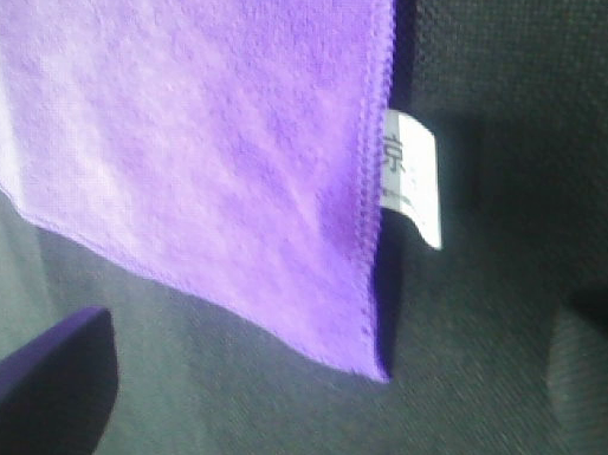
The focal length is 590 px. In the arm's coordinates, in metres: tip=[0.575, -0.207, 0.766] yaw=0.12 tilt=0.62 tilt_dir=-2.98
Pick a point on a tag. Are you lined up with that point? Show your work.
Tag: pixel (414, 179)
Going straight down, the gripper lands at: (407, 281)
Error right in the picture ≈ 0.001 m
Error up in the picture ≈ 0.028 m
Picture right, in the arm's axes = (cos(yaw), sin(yaw)) = (cos(0.12), sin(0.12)) = (0.993, 0.120)
Picture up, in the arm's axes = (-sin(yaw), cos(yaw)) = (-0.120, 0.993)
Move = error right × picture right + error up × picture up = 0.001 × (0.993, 0.120) + 0.028 × (-0.120, 0.993) = (-0.002, 0.028) m
Goal = tip + move = (0.575, -0.207) + (-0.002, 0.028) = (0.573, -0.179) m
Length of the move = √((-0.002)² + 0.028²) = 0.028 m
Lined up (within 0.02 m)? 0.028 ≥ 0.02, so no
